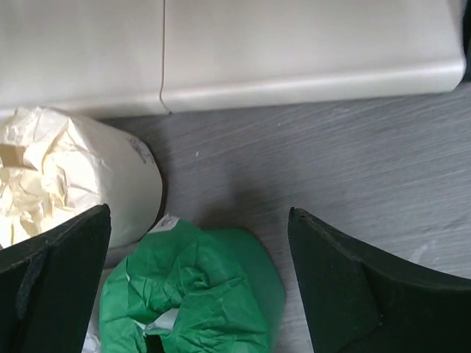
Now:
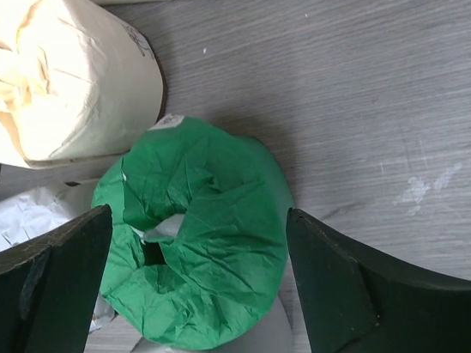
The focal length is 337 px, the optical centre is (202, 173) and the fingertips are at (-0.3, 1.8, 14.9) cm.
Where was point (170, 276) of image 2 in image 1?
out of view
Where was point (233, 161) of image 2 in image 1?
[218, 260]
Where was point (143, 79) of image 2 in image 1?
[145, 183]
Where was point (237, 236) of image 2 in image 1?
[224, 326]
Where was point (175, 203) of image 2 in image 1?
[171, 299]
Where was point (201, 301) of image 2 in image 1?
out of view
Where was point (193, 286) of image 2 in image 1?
out of view
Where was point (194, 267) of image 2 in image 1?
out of view
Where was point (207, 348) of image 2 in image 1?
out of view
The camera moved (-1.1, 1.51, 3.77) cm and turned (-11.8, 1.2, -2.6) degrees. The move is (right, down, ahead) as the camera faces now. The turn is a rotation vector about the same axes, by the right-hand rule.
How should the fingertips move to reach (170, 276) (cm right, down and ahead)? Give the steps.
In image 1: out of view, so can't triangulate
Depth by eye ~ 17.6 cm
Right of the camera = (x - centre x) * depth / focal length = (170 - 202) * 17.6 / 337 = -1.7 cm
Down from the camera = (y - centre y) * depth / focal length = (276 - 173) * 17.6 / 337 = 5.4 cm
Offset = (right, down, depth) - fingertips = (-1.7, 5.4, 17.6) - (-0.3, 1.8, 14.9) = (-1.4, 3.6, 2.7) cm
Between the fingers? no
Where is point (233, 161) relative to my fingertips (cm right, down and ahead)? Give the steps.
In image 1: (218, 260)
Lens distortion: small
Without the rotation = (218, 260) rotated by (11.8, -1.2, 2.6) degrees = (208, 189)
Parallax in y = 189 - 161 = 28 px
Pixels from centre = 189 - 173 = 16 px
Depth = (focal length * move down - pixels from centre * move ahead) / parallax = (337 * 1.51 - 16 * 3.77) / 28 = (508.87 - 60.32) / 28 = 448.55 / 28 = 16.0 cm
Right of the camera = (x - centre x) * depth / focal length = (233 - 202) * 16.0 / 337 = 1.5 cm
Down from the camera = (y - centre y) * depth / focal length = (161 - 173) * 16.0 / 337 = -0.6 cm
Offset = (right, down, depth) - fingertips = (1.5, -0.6, 16.0) - (-0.3, 1.8, 14.9) = (1.8, -2.4, 1.1) cm
Between the fingers? no
